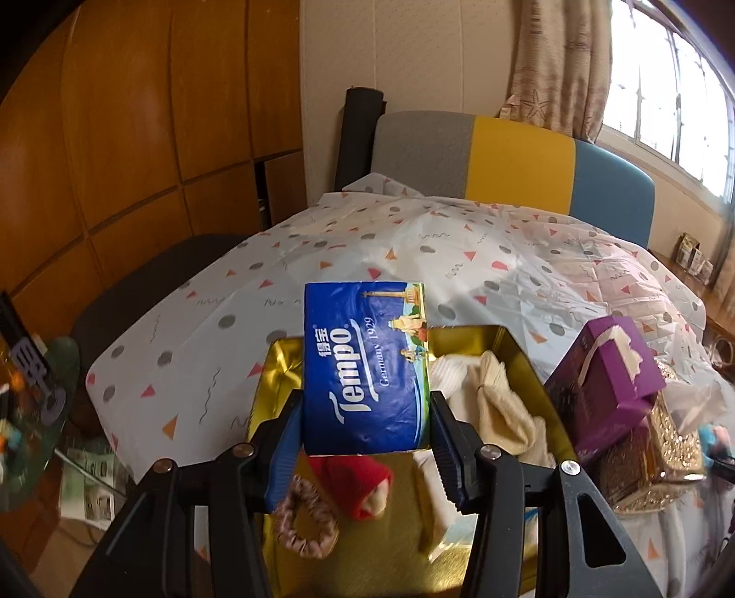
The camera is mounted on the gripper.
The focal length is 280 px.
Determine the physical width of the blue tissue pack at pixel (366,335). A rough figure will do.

48 mm

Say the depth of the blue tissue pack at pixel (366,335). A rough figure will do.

109 mm

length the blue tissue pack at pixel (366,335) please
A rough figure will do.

69 mm

